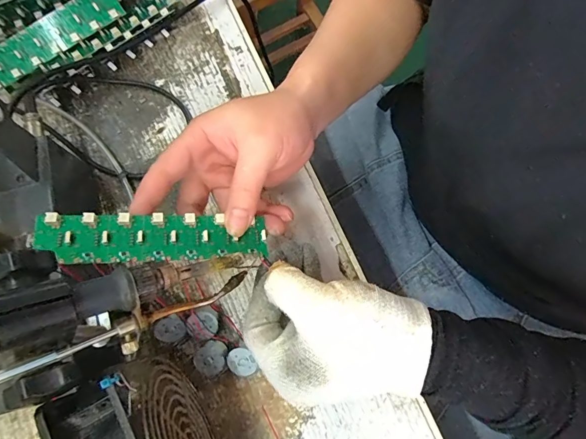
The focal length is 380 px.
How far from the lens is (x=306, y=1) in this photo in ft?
3.394

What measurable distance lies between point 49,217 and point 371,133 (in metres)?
0.350

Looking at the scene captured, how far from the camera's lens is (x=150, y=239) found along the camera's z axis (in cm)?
24.0

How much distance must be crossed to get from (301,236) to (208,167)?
0.099 metres

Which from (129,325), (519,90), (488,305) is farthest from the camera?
(488,305)

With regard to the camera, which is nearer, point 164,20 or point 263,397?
point 263,397

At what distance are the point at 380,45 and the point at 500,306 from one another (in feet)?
0.960

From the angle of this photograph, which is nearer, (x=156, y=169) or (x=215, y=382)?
(x=156, y=169)

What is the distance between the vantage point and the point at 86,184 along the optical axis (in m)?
0.335

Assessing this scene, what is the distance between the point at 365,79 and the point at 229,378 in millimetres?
282

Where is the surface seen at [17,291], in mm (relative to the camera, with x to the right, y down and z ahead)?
(-121, 32, 168)

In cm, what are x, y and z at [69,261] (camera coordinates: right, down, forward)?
(-13.1, 2.4, 22.3)

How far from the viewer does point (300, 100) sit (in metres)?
0.274

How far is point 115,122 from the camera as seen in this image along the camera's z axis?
0.353 meters

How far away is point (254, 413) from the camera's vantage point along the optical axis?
0.966 ft

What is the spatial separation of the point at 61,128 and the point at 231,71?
0.166 metres

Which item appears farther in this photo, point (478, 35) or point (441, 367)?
point (478, 35)

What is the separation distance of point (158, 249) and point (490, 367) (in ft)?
0.674

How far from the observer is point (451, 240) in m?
0.446

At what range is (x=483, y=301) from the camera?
0.412 meters

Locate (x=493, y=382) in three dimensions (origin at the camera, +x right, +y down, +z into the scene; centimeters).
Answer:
(11.1, 9.0, 21.5)

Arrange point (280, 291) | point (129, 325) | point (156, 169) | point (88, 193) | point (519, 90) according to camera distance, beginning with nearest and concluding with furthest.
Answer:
point (129, 325)
point (280, 291)
point (156, 169)
point (519, 90)
point (88, 193)

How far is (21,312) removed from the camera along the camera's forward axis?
0.165m
